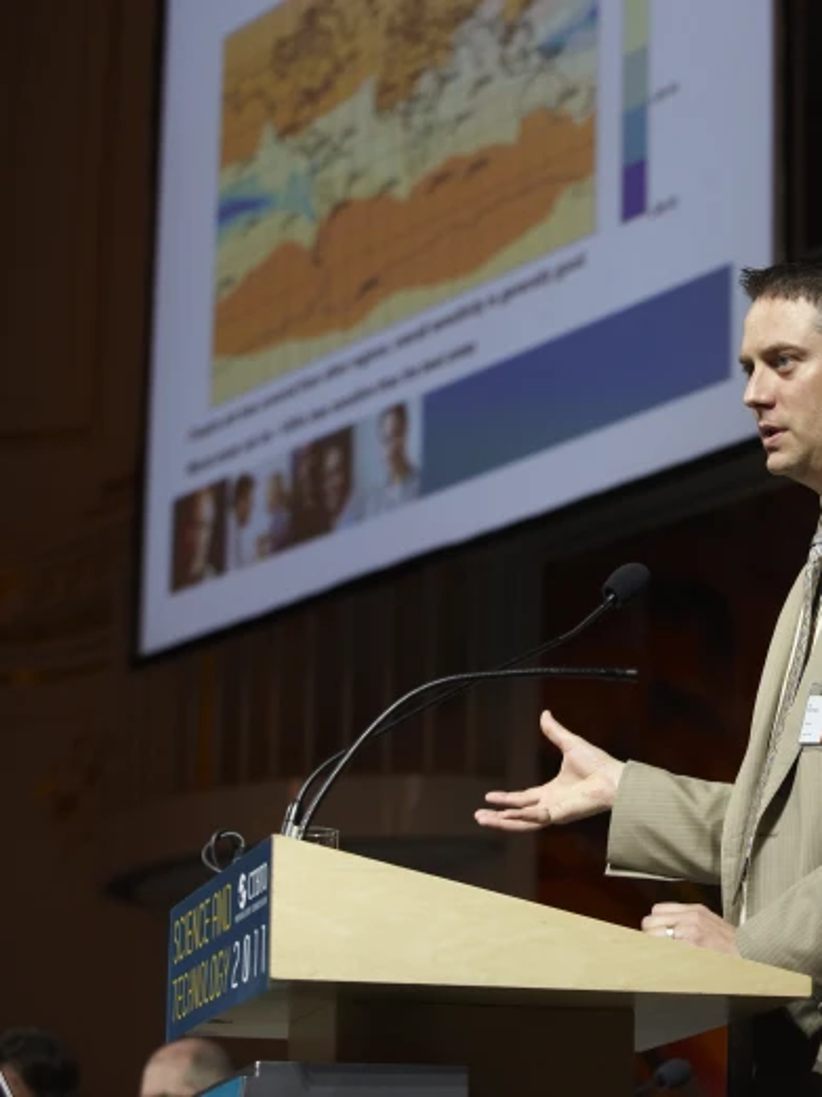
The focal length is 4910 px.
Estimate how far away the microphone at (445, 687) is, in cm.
507.6
